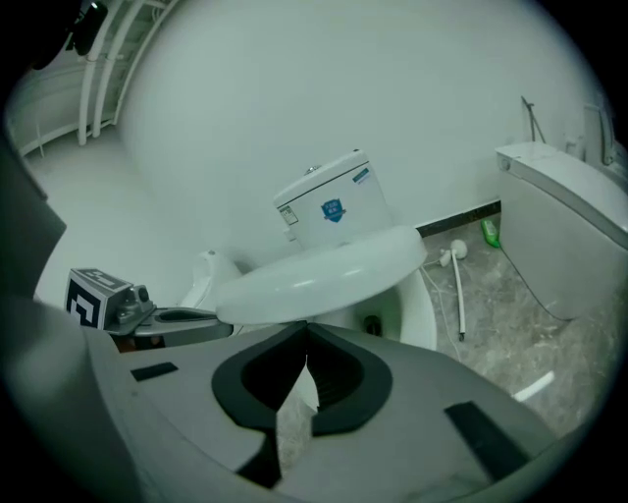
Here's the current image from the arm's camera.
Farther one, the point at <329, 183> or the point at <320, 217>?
the point at <320, 217>
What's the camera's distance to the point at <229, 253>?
1.253 metres
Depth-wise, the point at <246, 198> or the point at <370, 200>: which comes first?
the point at <370, 200>
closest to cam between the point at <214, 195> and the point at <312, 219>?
the point at <312, 219>
